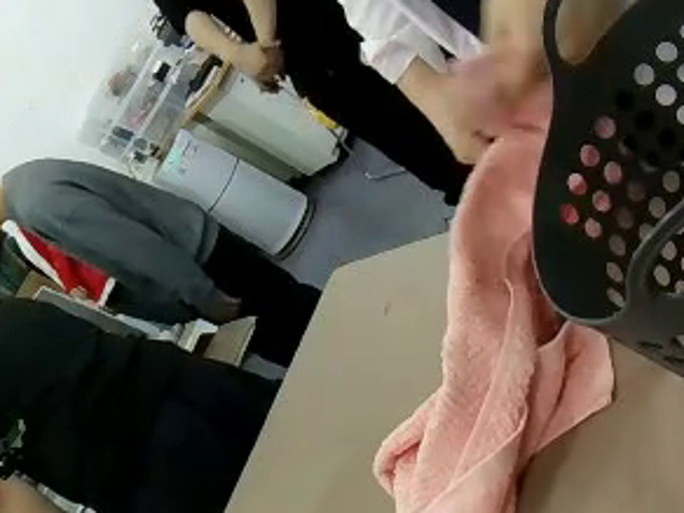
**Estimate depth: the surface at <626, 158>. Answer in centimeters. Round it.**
54 cm

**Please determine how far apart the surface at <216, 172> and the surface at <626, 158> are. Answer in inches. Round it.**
139 in

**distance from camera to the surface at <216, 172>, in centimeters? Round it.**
398 cm

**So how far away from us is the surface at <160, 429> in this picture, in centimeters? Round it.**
147 cm

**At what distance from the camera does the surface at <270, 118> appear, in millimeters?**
4129 mm

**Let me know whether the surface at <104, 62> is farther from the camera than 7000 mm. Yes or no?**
no

